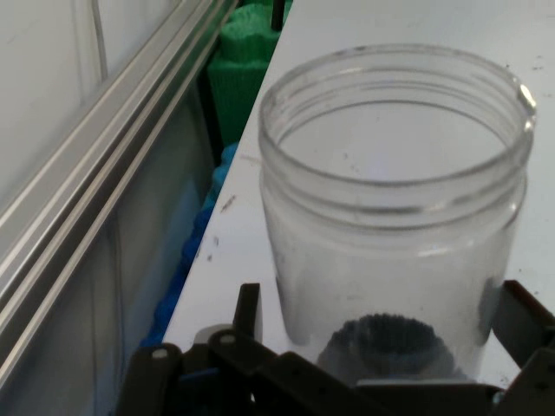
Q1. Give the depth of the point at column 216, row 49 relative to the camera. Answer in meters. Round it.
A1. about 0.76 meters

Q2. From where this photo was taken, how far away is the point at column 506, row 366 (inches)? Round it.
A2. about 10 inches

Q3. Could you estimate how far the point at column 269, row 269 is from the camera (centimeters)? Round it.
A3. about 33 centimeters

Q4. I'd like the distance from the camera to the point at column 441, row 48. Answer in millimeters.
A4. about 503 millimeters

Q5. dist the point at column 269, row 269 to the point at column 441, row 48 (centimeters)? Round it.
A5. about 31 centimeters

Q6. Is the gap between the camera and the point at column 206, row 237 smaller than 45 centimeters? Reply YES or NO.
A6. YES

